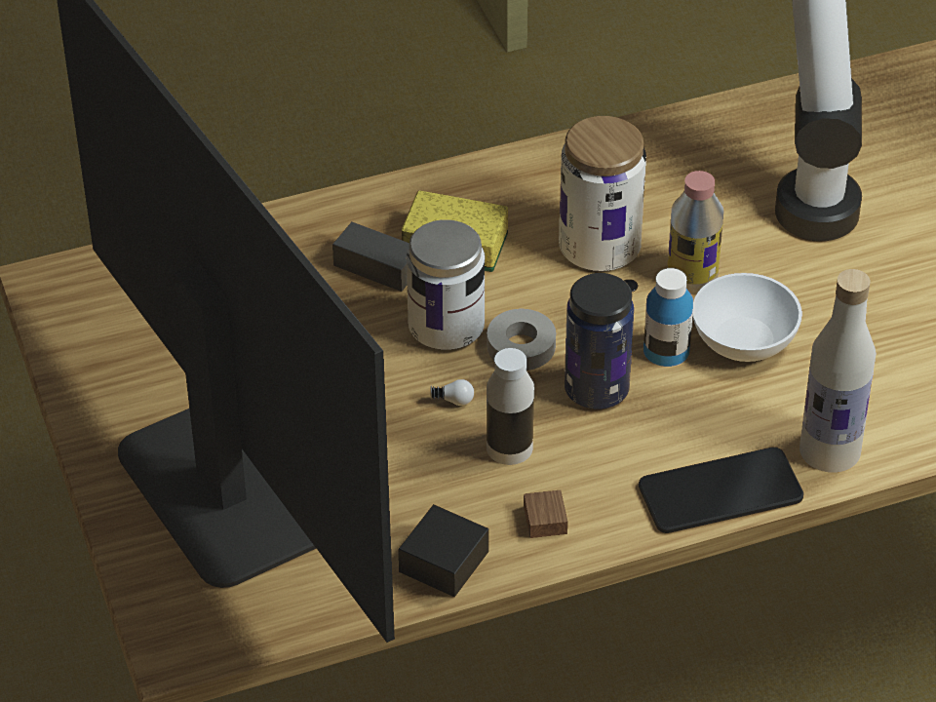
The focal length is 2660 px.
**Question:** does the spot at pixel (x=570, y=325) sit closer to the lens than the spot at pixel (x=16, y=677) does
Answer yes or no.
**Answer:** Yes

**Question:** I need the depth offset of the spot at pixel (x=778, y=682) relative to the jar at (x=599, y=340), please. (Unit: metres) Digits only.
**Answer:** 0.7

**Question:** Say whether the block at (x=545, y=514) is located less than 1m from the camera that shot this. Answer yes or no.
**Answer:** No

